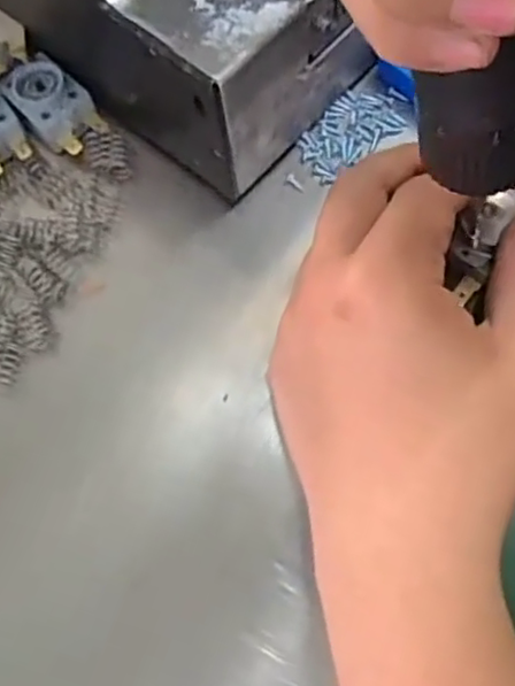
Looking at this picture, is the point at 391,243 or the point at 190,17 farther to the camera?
the point at 190,17

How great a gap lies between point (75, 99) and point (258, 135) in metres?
0.090

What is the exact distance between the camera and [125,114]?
314 millimetres

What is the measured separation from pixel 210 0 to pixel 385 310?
0.125 metres

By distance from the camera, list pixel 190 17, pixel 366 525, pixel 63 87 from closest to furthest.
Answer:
pixel 366 525
pixel 190 17
pixel 63 87

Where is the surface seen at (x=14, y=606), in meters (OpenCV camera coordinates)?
(-0.162, 0.174, 0.490)

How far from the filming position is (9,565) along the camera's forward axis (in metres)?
0.503

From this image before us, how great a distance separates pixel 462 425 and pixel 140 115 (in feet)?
0.674

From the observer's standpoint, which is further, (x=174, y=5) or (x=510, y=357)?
(x=174, y=5)

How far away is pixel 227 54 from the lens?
226 millimetres

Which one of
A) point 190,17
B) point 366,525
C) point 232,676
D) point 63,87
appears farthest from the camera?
point 232,676

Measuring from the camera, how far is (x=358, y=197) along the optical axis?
0.772 feet

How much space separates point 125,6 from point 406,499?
0.602 ft

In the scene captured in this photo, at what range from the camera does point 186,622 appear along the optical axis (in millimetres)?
531

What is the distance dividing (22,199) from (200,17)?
122 mm

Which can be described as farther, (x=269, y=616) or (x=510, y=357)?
(x=269, y=616)

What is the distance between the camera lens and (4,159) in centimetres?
31.0

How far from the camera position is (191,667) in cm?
51.4

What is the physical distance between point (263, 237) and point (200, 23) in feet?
0.475

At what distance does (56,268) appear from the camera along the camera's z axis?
0.951ft

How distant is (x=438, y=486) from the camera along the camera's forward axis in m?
0.194

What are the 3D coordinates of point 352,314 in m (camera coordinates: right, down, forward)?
(0.027, -0.009, 0.202)

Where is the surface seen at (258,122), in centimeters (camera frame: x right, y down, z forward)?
(0.0, -8.4, 26.2)
